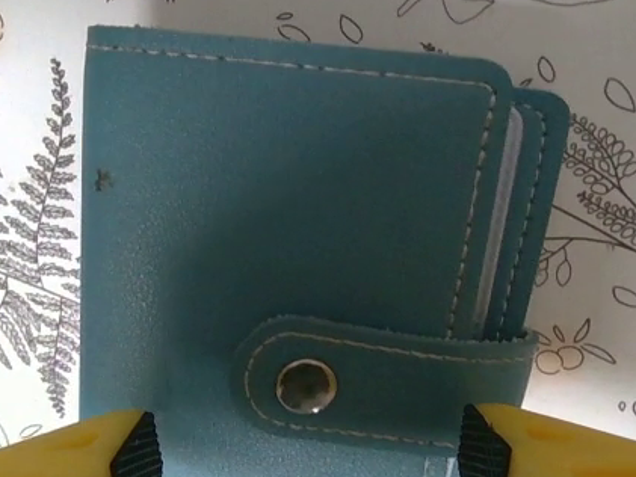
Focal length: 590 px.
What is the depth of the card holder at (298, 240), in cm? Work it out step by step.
Actual size ≈ 7.7 cm
Opposite edges: (83, 294), (535, 335)
Size in the image = sqrt((535 - 83)^2 + (335 - 294)^2) = 454 px
Distance from the camera = focal length * actual size / size in the image = 590 * 7.7 / 454 = 10.0 cm
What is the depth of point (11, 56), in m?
0.117
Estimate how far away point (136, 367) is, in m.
0.101
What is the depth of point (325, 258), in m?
0.092
